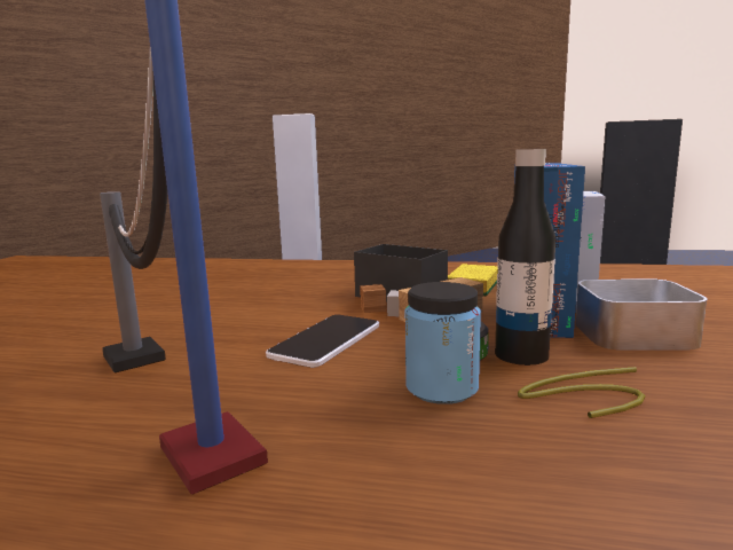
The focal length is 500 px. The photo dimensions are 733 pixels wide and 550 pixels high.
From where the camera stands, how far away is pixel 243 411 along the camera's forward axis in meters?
0.47

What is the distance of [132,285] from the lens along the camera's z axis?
582mm

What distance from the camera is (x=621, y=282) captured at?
675 millimetres

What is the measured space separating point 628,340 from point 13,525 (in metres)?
0.60

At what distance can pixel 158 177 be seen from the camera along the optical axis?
1.259ft

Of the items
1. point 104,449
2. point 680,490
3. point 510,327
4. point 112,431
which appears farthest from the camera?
point 510,327

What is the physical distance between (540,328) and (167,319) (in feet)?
1.73

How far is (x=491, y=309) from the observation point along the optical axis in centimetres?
75.1

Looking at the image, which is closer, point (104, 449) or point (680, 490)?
point (680, 490)

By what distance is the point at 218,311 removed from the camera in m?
0.79

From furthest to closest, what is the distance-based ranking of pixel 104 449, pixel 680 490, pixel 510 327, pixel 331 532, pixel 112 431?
pixel 510 327, pixel 112 431, pixel 104 449, pixel 680 490, pixel 331 532

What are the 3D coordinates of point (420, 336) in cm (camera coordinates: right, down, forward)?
(5.0, 5.6, 46.2)

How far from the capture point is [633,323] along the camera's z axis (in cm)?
58.0

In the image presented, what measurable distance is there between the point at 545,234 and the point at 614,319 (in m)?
0.15

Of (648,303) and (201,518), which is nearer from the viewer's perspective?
(201,518)

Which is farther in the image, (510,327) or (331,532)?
(510,327)

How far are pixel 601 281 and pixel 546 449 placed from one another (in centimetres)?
35.3

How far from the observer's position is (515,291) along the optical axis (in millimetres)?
540

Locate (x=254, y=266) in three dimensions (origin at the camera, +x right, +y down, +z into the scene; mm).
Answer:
(-244, -19, 1101)

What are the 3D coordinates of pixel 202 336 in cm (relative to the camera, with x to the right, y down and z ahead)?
(-12.0, 4.5, 36.9)

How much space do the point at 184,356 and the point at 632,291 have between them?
586 mm

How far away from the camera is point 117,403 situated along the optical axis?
1.623ft

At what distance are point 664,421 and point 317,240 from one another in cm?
193.6
